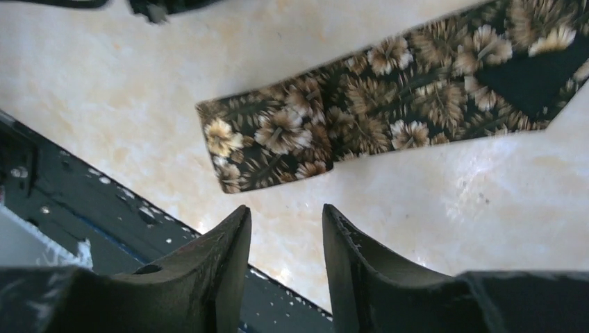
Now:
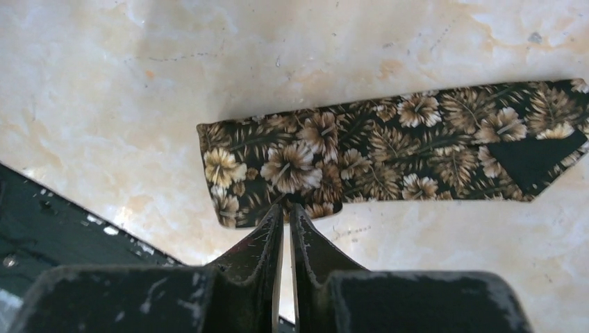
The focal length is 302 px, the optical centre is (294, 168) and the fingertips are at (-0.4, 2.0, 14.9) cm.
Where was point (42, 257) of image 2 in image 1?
[64, 206]
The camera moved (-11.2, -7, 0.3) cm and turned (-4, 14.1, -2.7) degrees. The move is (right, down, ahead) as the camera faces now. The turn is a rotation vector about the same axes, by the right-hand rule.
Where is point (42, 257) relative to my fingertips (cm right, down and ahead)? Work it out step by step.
In image 1: (64, 206)
Lens distortion: small
Without the rotation = (64, 206) rotated by (4, -14.1, 2.7) degrees = (-84, 176)
Shift in x = -84 - 42 = -126 px
Pixels from centre = -84 - 294 = -378 px
Depth = (focal length · move right - pixels from centre · move ahead) / shift = (302 · (-11.2) - (-378) · 0.3) / (-126) = (-3382.4 - (-113.4)) / (-126) = -3269 / (-126) = 25.9 cm
Right of the camera ≈ -22.1 cm
Down from the camera ≈ 7.8 cm
From the fingertips = (right, down, depth) - fingertips = (-22.1, 7.8, 25.9) - (-0.4, 2.0, 14.9) = (-21.7, 5.8, 11.0) cm
Between the fingers? no
